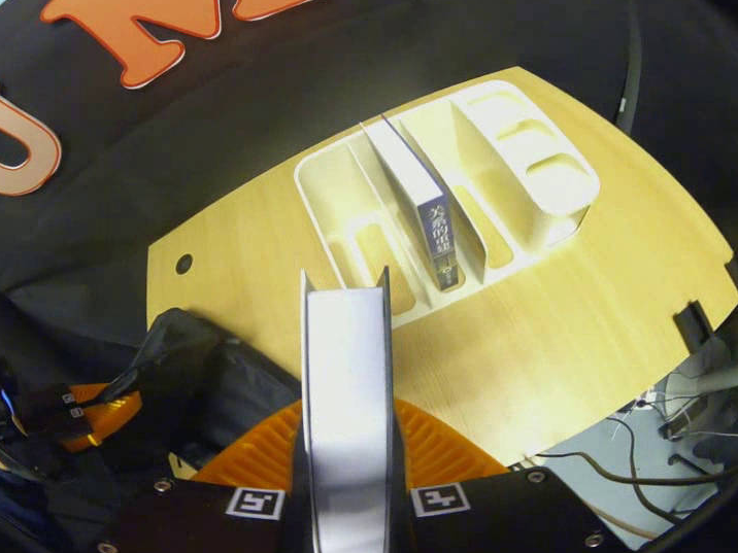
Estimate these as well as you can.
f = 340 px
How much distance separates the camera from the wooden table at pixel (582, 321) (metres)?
roughly 0.378 metres
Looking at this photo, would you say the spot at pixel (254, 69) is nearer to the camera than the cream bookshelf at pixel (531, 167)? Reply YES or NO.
NO
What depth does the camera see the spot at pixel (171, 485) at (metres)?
roughly 0.060 metres
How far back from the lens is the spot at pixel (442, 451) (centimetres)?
roughly 9.6 centimetres
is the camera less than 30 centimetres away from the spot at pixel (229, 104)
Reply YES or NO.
NO
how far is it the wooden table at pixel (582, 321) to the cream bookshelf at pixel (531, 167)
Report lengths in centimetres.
roughly 23.8 centimetres
